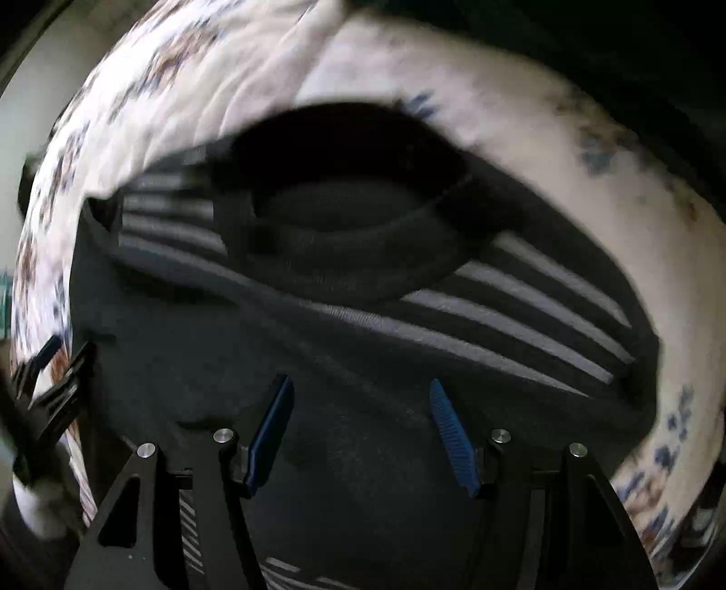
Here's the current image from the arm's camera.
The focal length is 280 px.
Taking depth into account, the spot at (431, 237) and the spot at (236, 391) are 165 mm apart.
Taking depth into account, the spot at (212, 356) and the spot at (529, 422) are 225 mm apart.
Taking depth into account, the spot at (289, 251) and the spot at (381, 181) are 75 mm apart.
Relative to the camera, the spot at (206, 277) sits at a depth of 185 mm.
